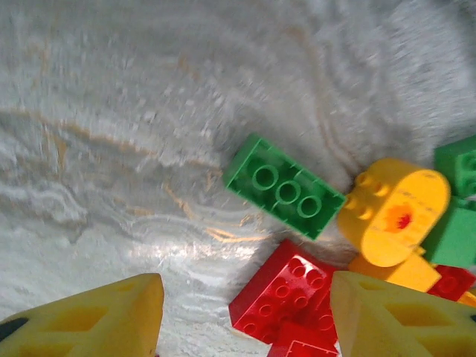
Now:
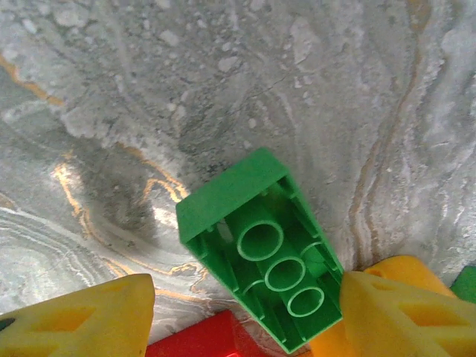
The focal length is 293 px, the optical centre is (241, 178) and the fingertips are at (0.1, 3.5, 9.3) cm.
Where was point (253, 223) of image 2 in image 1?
[256, 170]
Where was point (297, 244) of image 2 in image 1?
[288, 174]
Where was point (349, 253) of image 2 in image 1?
[342, 171]
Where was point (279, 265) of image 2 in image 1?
[283, 188]
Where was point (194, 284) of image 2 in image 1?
[257, 227]
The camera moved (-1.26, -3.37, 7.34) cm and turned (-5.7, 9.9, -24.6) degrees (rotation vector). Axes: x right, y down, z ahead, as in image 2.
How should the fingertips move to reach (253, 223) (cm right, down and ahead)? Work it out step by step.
Match in image 1: (256, 170)
Lens distortion: small
Corrected for the turn = (256, 170) rotated by (5.7, -9.9, 24.6) degrees = (215, 138)
Shift in y = 138 - 223 = -85 px
Pixels from centre = 138 - 178 = -40 px
Depth = (focal length · move down - pixels from centre · move ahead) / shift = (293 · (-3.37) - (-40) · 7.34) / (-85) = (-987.41 - (-293.6)) / (-85) = -693.81 / (-85) = 8.2 cm
Right of the camera = (x - centre x) · depth / focal length = (253 - 241) · 8.2 / 293 = 0.3 cm
Down from the camera = (y - centre y) · depth / focal length = (223 - 178) · 8.2 / 293 = 1.3 cm
Offset = (right, down, depth) - fingertips = (0.3, 1.3, 8.2) - (0.1, 3.5, 9.3) = (0.2, -2.2, -1.1) cm
Is that point where the fingertips would close? no
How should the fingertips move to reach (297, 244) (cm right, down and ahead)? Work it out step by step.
Match in image 1: (288, 174)
Lens distortion: small
Corrected for the turn = (288, 174) rotated by (5.7, -9.9, 24.6) degrees = (242, 155)
Shift in y = 155 - 244 = -89 px
Pixels from centre = 155 - 178 = -23 px
Depth = (focal length · move down - pixels from centre · move ahead) / shift = (293 · (-3.37) - (-23) · 7.34) / (-89) = (-987.41 - (-168.82)) / (-89) = -818.59 / (-89) = 9.2 cm
Right of the camera = (x - centre x) · depth / focal length = (297 - 241) · 9.2 / 293 = 1.8 cm
Down from the camera = (y - centre y) · depth / focal length = (244 - 178) · 9.2 / 293 = 2.1 cm
Offset = (right, down, depth) - fingertips = (1.8, 2.1, 9.2) - (0.1, 3.5, 9.3) = (1.7, -1.4, -0.1) cm
Is that point where the fingertips would close? maybe
